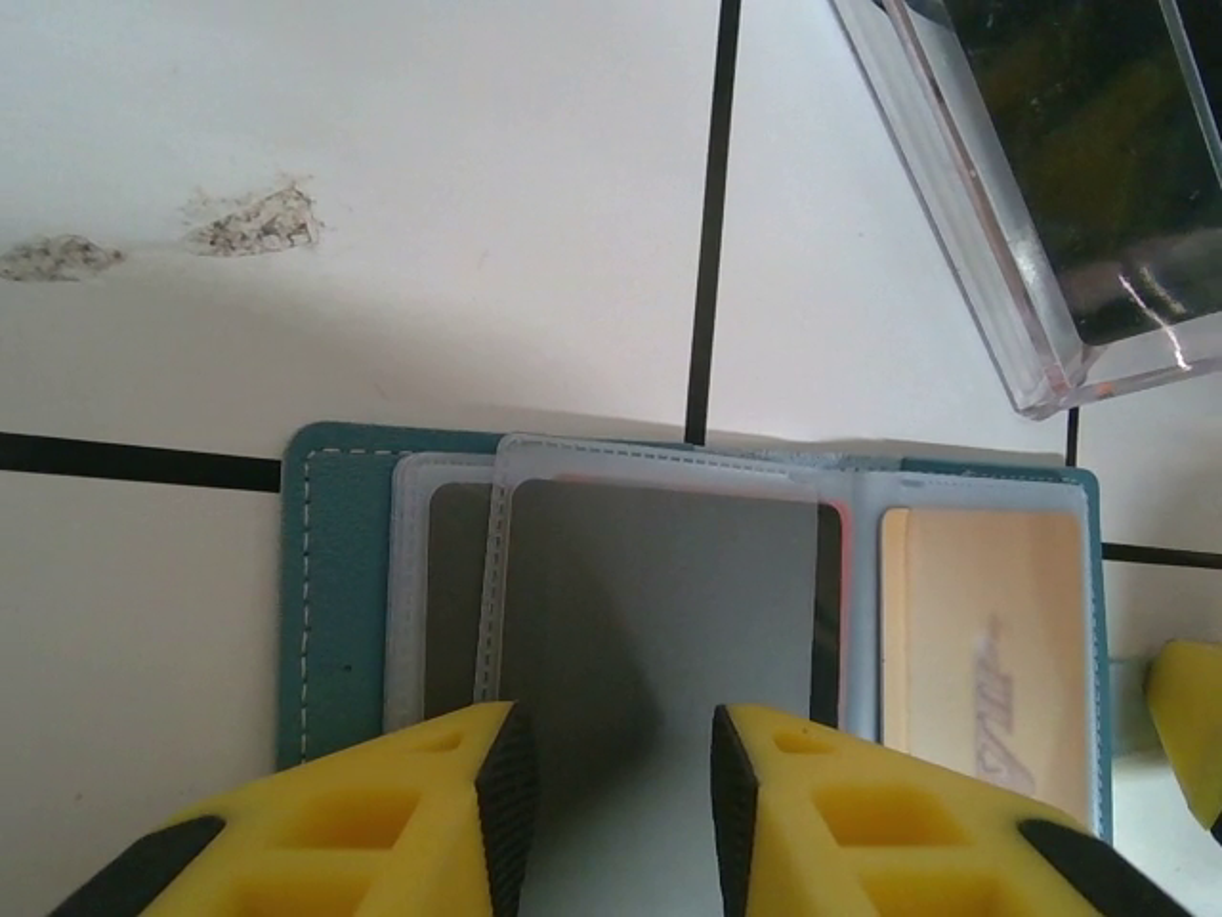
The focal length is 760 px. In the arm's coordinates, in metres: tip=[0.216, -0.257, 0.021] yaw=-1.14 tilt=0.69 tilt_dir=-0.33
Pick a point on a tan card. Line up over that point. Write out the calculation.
Tan card: at (984, 650)
Where the gripper would land: (588, 720)
Gap right in the picture ~ 0.076 m
Gap up in the picture ~ 0.002 m
Picture right, in the arm's axes = (cos(yaw), sin(yaw)) = (cos(-1.14), sin(-1.14)) = (0.418, -0.909)
Picture up, in the arm's axes = (-sin(yaw), cos(yaw)) = (0.909, 0.418)
Move = gap right * picture right + gap up * picture up = 0.076 * (0.418, -0.909) + 0.002 * (0.909, 0.418) = (0.034, -0.068) m
Target = tip + move = (0.216, -0.257) + (0.034, -0.068) = (0.250, -0.325) m
Distance to move = sqrt(0.034**2 + (-0.068)**2) = 0.076 m
Lined up to begin with (within 0.02 m)? 0.076 >= 0.02, so no
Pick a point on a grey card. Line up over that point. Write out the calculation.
Grey card: at (669, 631)
Where the gripper would land: (588, 720)
Gap right in the picture ~ 0.012 m
Gap up in the picture ~ 0.011 m
Picture right, in the arm's axes = (cos(yaw), sin(yaw)) = (cos(-1.14), sin(-1.14)) = (0.418, -0.909)
Picture up, in the arm's axes = (-sin(yaw), cos(yaw)) = (0.909, 0.418)
Move = gap right * picture right + gap up * picture up = 0.012 * (0.418, -0.909) + 0.011 * (0.909, 0.418) = (0.015, -0.006) m
Target = tip + move = (0.216, -0.257) + (0.015, -0.006) = (0.231, -0.263) m
Distance to move = sqrt(0.015**2 + (-0.006)**2) = 0.016 m
Lined up to begin with (within 0.02 m)? 0.016 < 0.02, so yes
